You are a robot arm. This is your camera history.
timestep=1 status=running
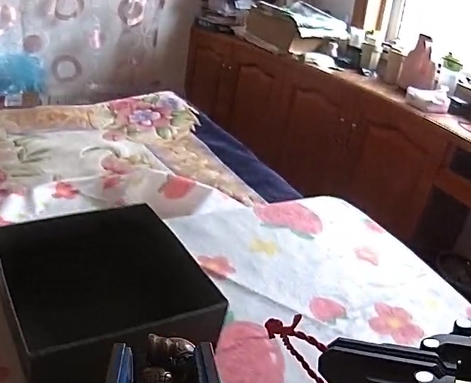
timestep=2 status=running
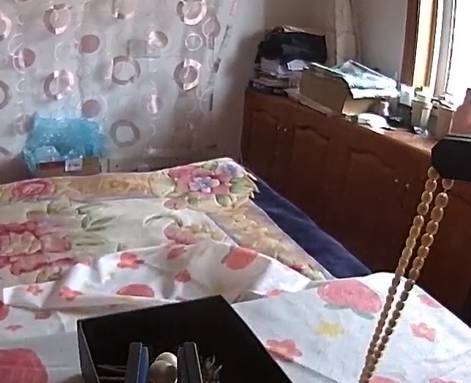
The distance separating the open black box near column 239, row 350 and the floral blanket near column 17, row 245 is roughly 89 cm.
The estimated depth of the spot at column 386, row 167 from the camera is 165 cm.
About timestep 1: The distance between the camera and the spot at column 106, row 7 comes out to 198 cm.
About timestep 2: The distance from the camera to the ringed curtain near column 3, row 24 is 172 cm.
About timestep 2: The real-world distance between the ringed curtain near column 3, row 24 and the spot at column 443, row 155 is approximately 202 cm.
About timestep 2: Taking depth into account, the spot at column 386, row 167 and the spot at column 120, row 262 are 109 cm apart.
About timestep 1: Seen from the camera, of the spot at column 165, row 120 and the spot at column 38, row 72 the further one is the spot at column 38, row 72.
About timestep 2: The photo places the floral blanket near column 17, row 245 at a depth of 104 cm.
